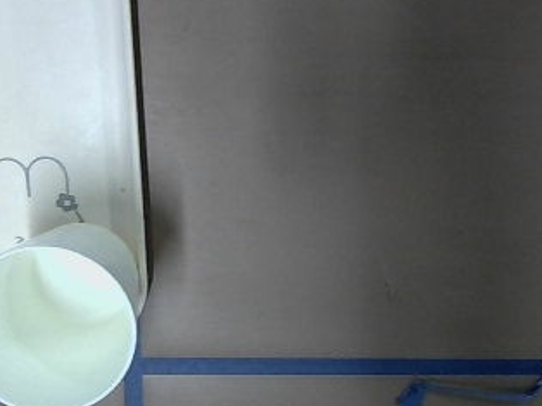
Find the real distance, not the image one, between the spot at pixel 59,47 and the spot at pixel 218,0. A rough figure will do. About 3 inches.
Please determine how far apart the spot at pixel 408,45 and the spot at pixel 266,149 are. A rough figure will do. Looks like 3 inches.
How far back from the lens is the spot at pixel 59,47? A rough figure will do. It's 14 inches away.
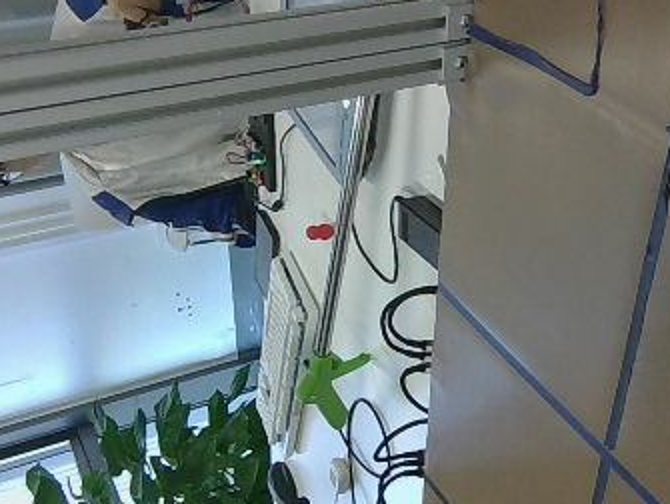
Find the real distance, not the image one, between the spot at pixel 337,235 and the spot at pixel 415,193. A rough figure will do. About 4 inches.
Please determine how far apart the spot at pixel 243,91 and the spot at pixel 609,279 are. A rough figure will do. Looks like 11 inches.
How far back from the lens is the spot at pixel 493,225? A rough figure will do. It's 28 inches away.
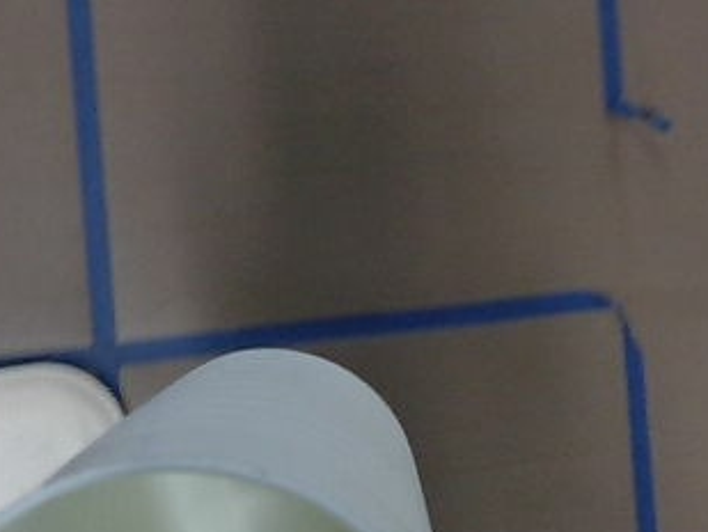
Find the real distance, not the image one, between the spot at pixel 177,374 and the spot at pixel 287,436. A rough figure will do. About 12 inches.
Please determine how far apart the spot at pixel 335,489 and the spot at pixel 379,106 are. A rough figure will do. Looks like 14 inches.
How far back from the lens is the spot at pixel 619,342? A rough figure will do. It's 19 inches away.
